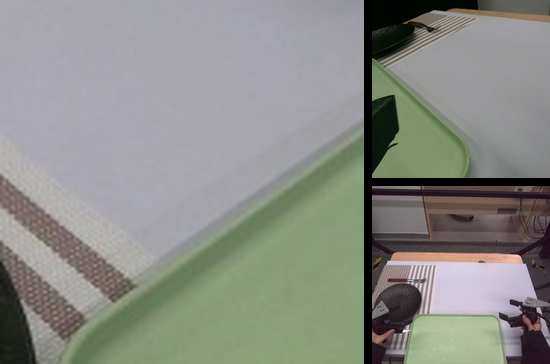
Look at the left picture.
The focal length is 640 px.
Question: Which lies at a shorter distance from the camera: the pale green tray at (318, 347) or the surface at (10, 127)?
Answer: Going with the pale green tray at (318, 347).

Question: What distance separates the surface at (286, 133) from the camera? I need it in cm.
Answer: Maybe 31.0 centimeters.

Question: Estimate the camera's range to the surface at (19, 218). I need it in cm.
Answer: Its depth is about 21.7 centimeters.

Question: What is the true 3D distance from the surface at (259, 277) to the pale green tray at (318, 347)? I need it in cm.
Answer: Just about 2.9 centimeters.

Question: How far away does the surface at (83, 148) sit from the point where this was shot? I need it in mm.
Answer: Roughly 259 millimeters.

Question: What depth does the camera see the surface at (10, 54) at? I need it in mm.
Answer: Depth: 303 millimeters.

